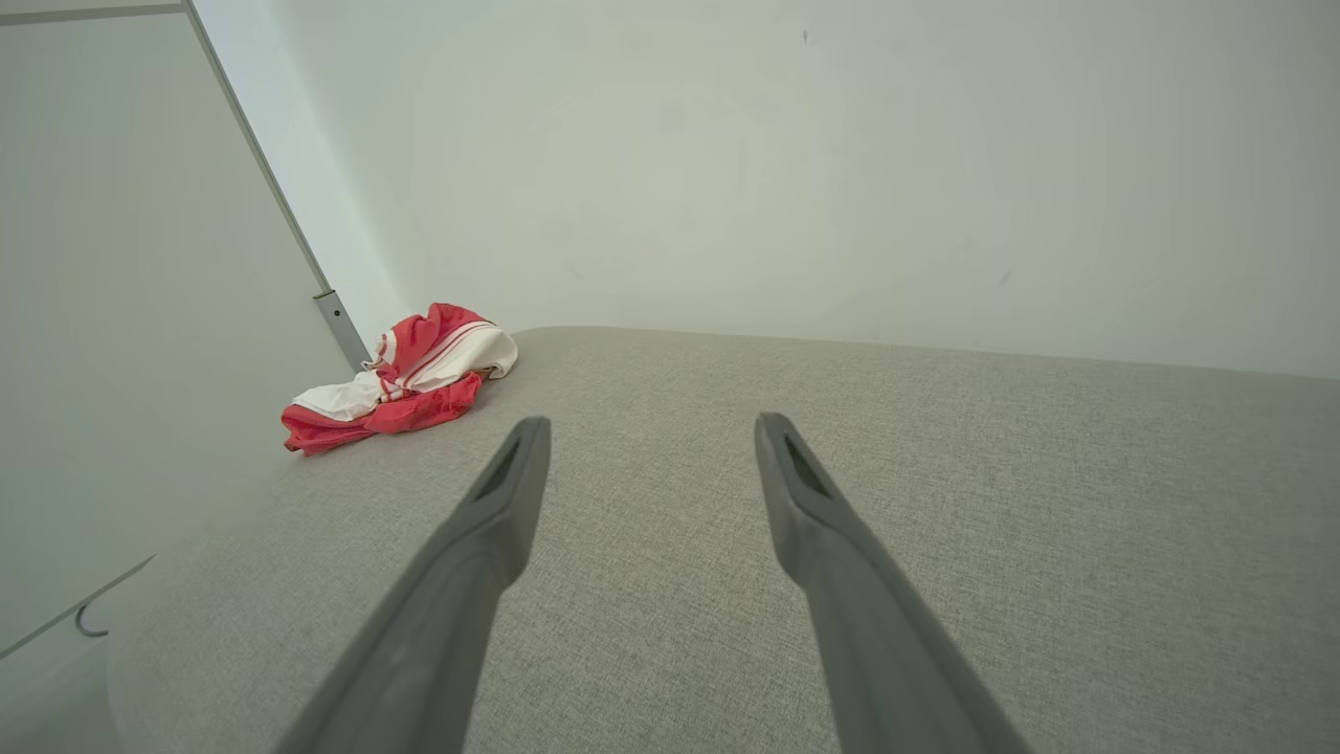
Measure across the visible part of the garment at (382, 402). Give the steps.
True span ≈ 20.0 cm
Edges: (310, 455), (491, 323)
Span in the image = √((491 − 310)² + (455 − 323)²) = 224 px
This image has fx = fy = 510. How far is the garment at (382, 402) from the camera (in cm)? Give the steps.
Depth = focal length × true span ÷ span in the image = 510 × 20.0 ÷ 224 = 45.5 cm
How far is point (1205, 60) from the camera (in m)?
0.353
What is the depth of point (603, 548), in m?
0.266
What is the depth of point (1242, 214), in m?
0.380
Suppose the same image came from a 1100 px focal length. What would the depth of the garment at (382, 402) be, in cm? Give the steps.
Depth = focal length × true span ÷ span in the image = 1100 × 20.0 ÷ 224 = 98.2 cm
